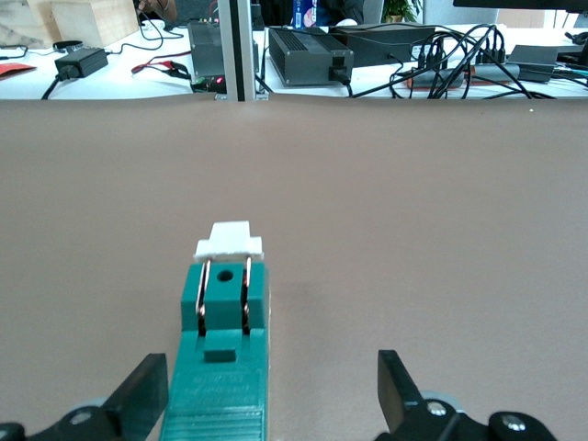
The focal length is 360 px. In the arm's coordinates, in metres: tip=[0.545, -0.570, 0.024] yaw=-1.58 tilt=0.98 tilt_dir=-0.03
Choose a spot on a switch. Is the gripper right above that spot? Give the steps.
Switch: pixel (220, 368)
Spot straight below the gripper: (275, 390)
Offset right in the picture ~ -0.024 m
Offset up in the picture ~ -0.006 m (as if seen from straight overhead; perspective puts the point's pixel above the landing spot)
Picture right, in the arm's axes = (cos(yaw), sin(yaw)) = (cos(-1.58), sin(-1.58)) = (-0.009, -1.000)
Picture up, in the arm's axes = (-sin(yaw), cos(yaw)) = (1.000, -0.009)
Move = offset right * picture right + offset up * picture up = -0.024 * (-0.009, -1.000) + (-0.006) * (1.000, -0.009) = (-0.006, 0.024) m
Target = tip + move = (0.545, -0.570) + (-0.006, 0.024) = (0.539, -0.546) m
Distance to move = sqrt((-0.006)**2 + 0.024**2) = 0.025 m
Lined up (within 0.02 m)? 0.025 >= 0.02, so no
